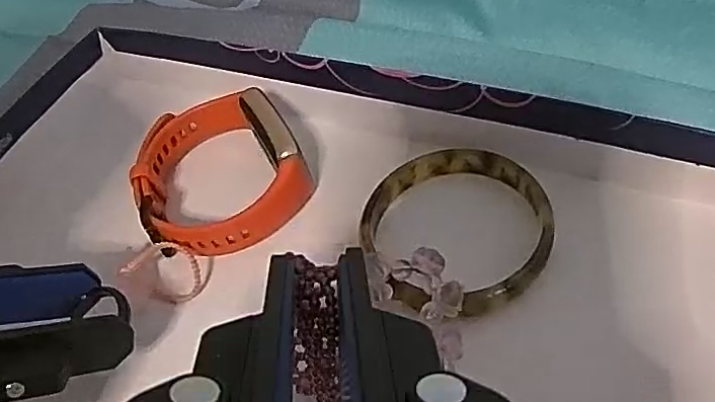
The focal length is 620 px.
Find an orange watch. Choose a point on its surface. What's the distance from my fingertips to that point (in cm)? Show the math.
Where the fingertips would meet: at (315, 291), depth ≈ 12.9 cm
Orange watch: at (236, 111), depth ≈ 24.3 cm
Ahead = object depth - fingertip depth = 24.3 - 12.9 = 11.4 cm
Right of the fingertips ≈ -3.0 cm
Down from the fingertips ≈ -4.0 cm
Total distance = sqrt(ahead^2 + right^2 + down^2) = sqrt(11.4^2 + (-3.0)^2 + (-4.0)^2) = 12.4 cm
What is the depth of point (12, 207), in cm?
24.4
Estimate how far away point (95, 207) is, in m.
0.238
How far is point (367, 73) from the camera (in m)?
0.220
